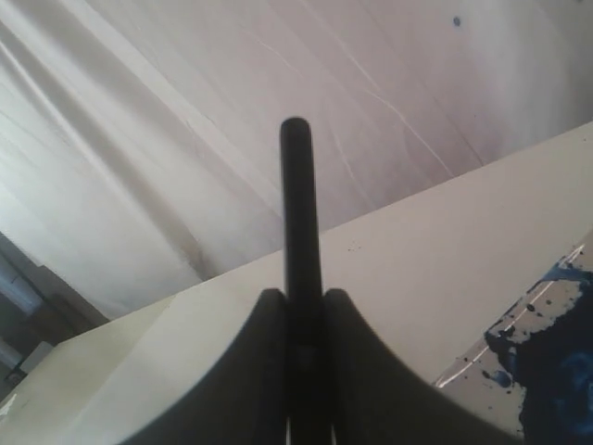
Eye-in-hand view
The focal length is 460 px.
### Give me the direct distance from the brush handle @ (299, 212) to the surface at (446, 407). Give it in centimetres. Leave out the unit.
5.7

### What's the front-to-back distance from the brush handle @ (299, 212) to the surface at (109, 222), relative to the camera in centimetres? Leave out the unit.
119.1

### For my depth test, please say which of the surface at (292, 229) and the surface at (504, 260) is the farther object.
surface at (504, 260)

